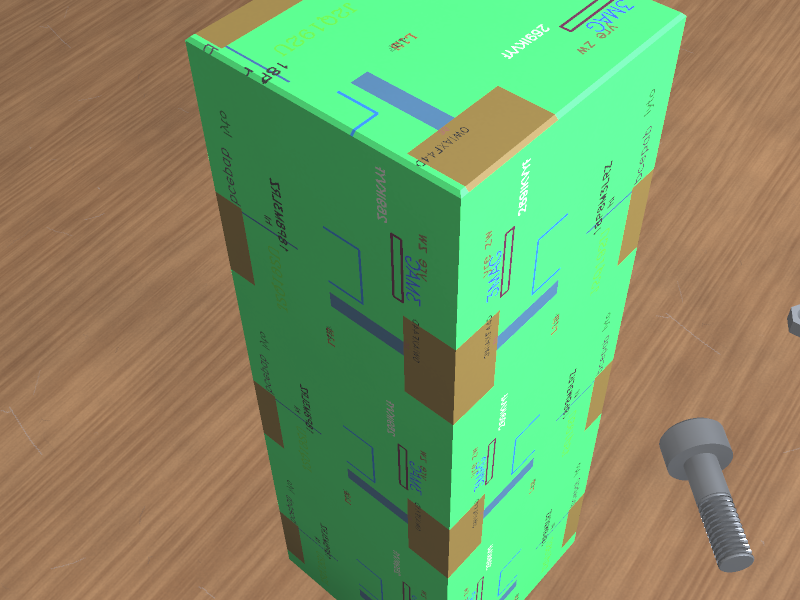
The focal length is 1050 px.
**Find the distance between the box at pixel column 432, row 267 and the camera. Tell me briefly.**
Roughly 7.3 in.

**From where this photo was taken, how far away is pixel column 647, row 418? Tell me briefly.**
Close to 15.2 in.

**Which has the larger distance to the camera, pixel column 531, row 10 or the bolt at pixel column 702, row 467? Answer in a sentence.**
I think the bolt at pixel column 702, row 467.

